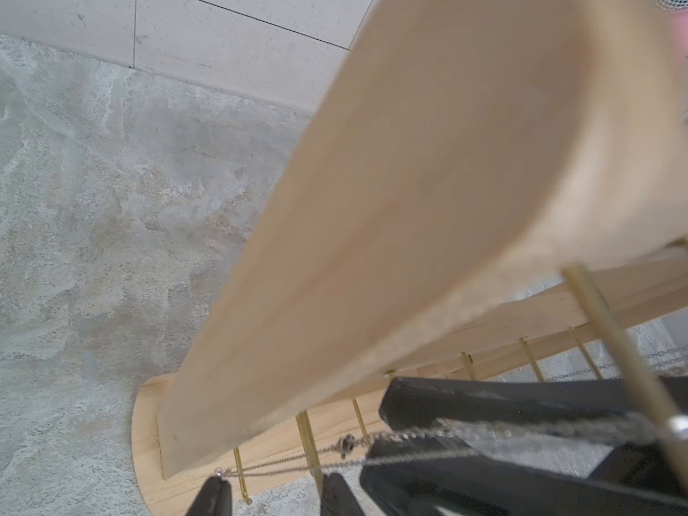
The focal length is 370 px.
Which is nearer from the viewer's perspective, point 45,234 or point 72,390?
point 72,390

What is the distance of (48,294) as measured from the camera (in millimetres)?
236

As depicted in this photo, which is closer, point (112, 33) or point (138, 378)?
point (138, 378)

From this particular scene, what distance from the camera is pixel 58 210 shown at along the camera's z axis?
26.5 centimetres

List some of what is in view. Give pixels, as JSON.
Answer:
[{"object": "L-shaped gold wire hook", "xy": [615, 352]}]

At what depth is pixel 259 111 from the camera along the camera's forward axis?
1.400 ft

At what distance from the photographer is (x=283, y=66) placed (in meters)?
0.438

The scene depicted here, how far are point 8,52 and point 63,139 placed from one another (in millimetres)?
105

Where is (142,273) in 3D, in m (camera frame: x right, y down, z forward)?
(-0.162, 0.012, 0.277)

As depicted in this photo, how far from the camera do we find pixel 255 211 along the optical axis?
35.9 centimetres

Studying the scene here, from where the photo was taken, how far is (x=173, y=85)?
38.3 centimetres

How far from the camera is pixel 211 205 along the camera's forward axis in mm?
338

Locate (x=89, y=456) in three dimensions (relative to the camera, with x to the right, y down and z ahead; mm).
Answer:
(-161, 118, 208)

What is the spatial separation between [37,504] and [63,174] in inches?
9.04

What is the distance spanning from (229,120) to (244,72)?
0.068 m

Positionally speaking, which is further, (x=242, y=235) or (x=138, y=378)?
(x=242, y=235)

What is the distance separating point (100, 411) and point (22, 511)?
62 mm

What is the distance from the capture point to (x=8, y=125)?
10.75 inches
